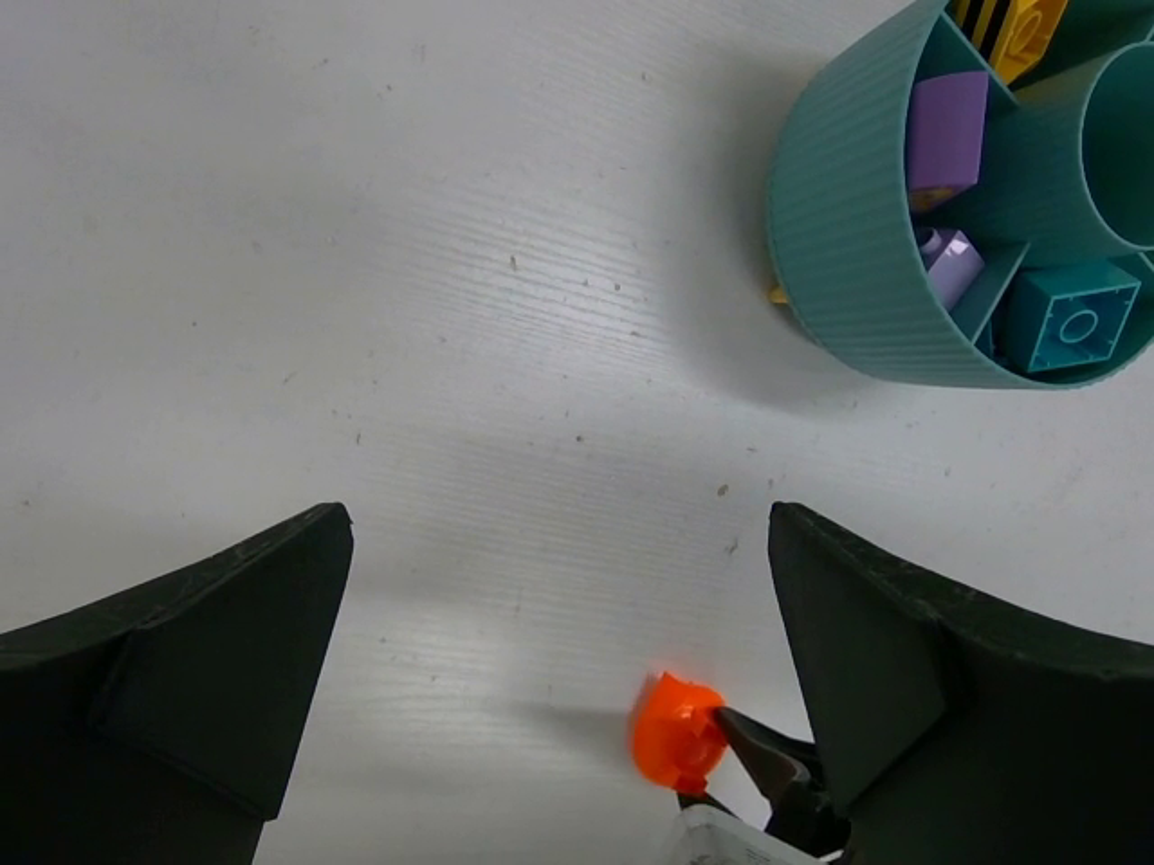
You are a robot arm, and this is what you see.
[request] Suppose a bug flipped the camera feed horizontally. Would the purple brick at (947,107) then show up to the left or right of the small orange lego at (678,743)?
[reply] Left
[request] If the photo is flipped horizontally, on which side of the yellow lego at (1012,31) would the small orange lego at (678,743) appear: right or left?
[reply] Right
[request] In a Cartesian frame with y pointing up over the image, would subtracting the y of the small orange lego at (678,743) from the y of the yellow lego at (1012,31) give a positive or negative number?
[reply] Positive
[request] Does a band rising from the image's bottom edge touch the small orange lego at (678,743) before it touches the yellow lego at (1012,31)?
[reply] Yes
